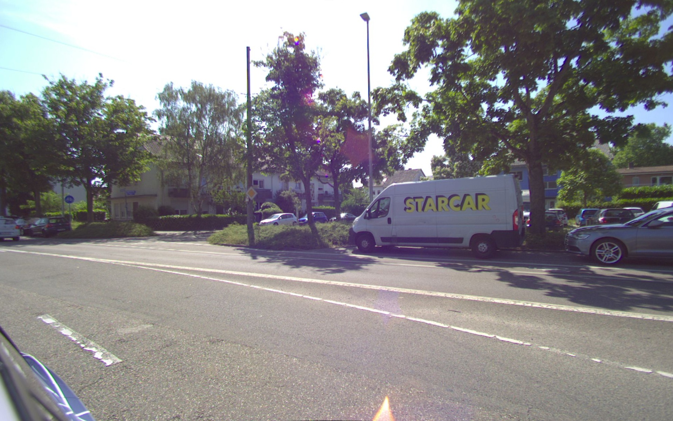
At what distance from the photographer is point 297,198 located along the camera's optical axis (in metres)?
44.6

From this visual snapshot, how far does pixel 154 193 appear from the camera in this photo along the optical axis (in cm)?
3501

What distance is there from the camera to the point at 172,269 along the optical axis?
9416 mm

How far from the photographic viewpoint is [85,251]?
15.1 meters

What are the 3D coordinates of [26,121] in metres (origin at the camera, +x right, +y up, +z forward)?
(-26.98, 7.54, 31.00)

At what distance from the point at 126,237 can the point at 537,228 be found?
81.9 ft

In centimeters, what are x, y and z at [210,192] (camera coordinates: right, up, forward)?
(-1113, 154, 3218)

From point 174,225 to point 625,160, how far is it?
8491 centimetres

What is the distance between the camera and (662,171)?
56702 mm

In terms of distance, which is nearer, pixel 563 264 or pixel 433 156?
pixel 563 264

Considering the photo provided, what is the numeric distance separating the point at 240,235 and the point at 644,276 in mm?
14987

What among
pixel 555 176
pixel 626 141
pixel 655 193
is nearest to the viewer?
pixel 626 141

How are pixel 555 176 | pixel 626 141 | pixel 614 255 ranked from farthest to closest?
pixel 555 176 → pixel 626 141 → pixel 614 255

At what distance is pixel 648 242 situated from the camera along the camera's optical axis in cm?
853

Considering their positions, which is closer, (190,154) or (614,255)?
(614,255)

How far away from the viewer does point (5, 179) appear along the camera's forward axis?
39.8 metres

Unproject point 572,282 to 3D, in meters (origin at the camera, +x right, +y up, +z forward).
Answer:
(4.72, -1.39, 6.83)

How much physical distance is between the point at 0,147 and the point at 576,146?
131 feet

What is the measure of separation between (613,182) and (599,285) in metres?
30.6

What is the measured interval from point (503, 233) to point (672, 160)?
83437mm

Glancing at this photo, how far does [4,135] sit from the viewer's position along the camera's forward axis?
3106 cm

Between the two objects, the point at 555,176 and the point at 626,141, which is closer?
the point at 626,141

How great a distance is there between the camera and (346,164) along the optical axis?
1038 inches
